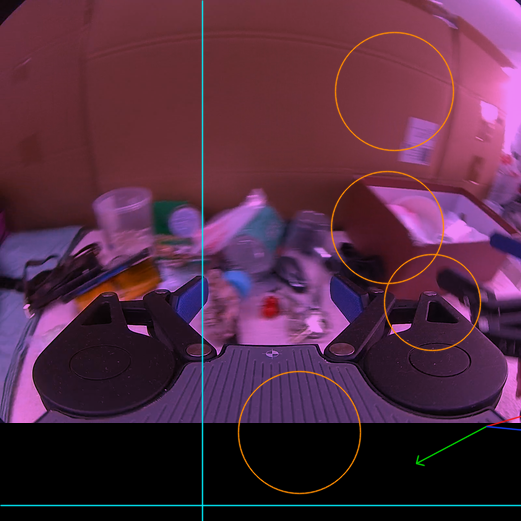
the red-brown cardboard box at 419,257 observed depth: 22.8 centimeters.
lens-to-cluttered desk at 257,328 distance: 25.2 centimeters.
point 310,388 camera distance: 4.7 centimeters.
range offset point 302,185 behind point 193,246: 14.1 centimeters.
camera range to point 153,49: 25.5 centimeters.
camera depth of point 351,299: 11.2 centimeters.
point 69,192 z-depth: 34.4 centimeters.
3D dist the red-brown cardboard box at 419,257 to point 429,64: 35.5 centimeters.
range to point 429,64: 30.2 centimeters.
